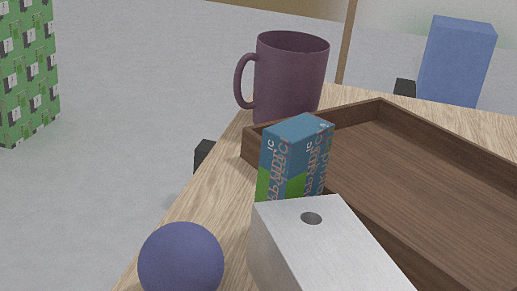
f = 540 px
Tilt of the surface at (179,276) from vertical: 27°
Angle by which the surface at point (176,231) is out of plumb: 82°
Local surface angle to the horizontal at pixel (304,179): 90°
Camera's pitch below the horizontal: 28°
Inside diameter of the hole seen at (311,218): 18 mm
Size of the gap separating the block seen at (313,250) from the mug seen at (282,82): 231 mm
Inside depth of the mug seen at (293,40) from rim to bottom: 114 mm
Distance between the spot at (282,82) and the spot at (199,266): 336 mm
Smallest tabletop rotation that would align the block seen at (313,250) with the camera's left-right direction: 71°
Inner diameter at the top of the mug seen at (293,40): 93 mm
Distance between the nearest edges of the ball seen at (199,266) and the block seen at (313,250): 32 mm
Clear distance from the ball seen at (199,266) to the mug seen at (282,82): 285 mm
